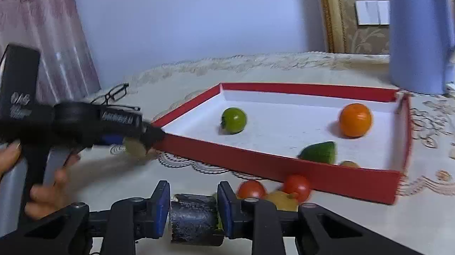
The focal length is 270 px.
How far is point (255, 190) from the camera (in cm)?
21.7
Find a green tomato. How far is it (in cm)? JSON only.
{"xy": [234, 119], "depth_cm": 34.4}
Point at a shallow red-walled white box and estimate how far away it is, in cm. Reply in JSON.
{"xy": [289, 117], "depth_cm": 36.3}
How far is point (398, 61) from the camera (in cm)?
35.5
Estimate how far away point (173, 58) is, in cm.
123.0
